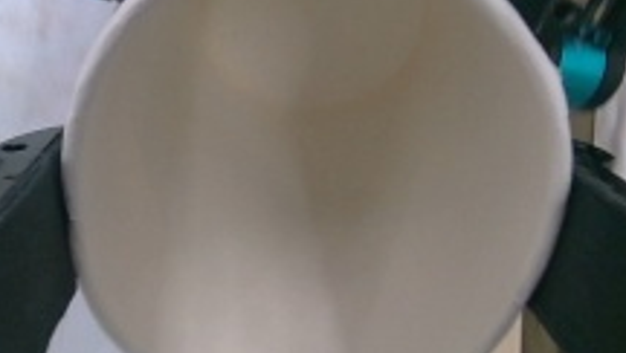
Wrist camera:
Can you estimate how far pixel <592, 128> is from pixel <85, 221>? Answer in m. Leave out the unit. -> 0.282
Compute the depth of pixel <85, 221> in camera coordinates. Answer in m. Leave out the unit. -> 0.087
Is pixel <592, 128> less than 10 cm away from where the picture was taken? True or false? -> False.
